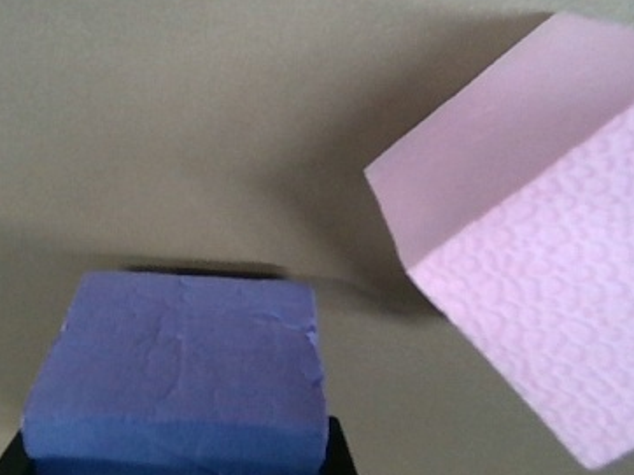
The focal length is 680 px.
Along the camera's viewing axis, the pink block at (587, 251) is 12.3 centimetres out.
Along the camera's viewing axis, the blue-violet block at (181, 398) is 13.5 centimetres out.
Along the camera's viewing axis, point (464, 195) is 13.0 centimetres out.
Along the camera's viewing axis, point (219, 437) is 13.1 centimetres out.
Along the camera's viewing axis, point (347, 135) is 17.7 centimetres out.
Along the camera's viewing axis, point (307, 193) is 18.2 centimetres out.
